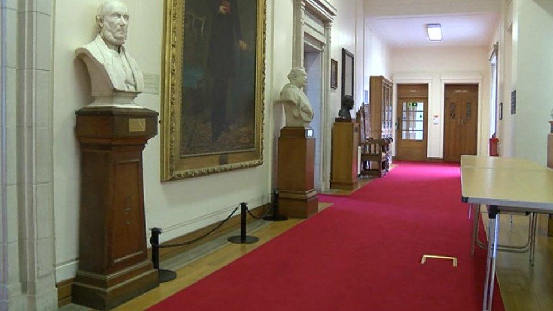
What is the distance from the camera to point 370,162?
13.2 metres

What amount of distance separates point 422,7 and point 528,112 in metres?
4.38

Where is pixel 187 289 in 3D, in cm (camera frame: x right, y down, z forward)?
(-65, 97, 373)

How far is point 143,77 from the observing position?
4090 mm

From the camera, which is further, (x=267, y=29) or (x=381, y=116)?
(x=381, y=116)

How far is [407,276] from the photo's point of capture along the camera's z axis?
13.6 feet

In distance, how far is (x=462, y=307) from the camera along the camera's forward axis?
3449 mm

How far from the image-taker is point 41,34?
10.1ft

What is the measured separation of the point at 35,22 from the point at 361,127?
9.25 metres

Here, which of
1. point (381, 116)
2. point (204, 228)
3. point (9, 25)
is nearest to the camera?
point (9, 25)

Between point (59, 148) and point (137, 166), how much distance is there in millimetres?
528

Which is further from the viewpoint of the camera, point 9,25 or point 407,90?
point 407,90

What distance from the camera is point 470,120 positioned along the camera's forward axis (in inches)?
695

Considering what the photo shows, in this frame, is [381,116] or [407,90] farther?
[407,90]

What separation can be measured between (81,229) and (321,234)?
288 cm

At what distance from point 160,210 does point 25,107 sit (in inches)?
64.1

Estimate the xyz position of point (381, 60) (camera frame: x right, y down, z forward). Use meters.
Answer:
(3.20, -2.92, 15.79)

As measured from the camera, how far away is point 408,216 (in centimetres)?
696

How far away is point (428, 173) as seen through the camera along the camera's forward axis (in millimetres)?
13508

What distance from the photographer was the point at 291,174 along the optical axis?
6652mm

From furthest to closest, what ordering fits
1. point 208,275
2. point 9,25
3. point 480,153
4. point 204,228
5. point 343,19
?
point 480,153 > point 343,19 > point 204,228 > point 208,275 > point 9,25

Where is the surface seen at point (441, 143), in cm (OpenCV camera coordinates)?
(570, -43, 1783)

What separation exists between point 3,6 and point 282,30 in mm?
4457
